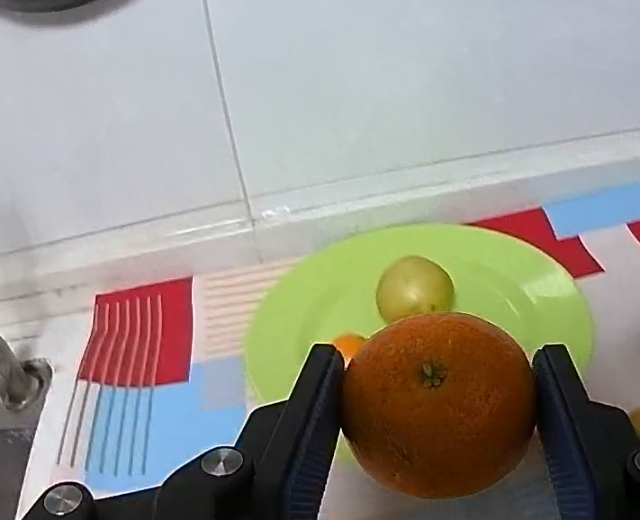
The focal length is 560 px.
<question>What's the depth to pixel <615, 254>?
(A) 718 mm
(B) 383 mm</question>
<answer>(B) 383 mm</answer>
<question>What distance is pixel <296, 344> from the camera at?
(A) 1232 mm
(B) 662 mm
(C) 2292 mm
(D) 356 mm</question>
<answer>(D) 356 mm</answer>
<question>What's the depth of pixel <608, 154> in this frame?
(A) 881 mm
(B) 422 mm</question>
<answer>(B) 422 mm</answer>
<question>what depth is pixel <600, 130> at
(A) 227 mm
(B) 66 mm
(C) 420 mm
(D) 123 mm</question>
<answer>(C) 420 mm</answer>
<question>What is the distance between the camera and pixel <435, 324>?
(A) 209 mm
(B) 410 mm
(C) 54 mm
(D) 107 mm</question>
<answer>(D) 107 mm</answer>
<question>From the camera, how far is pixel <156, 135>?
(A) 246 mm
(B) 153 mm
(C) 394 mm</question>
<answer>(C) 394 mm</answer>
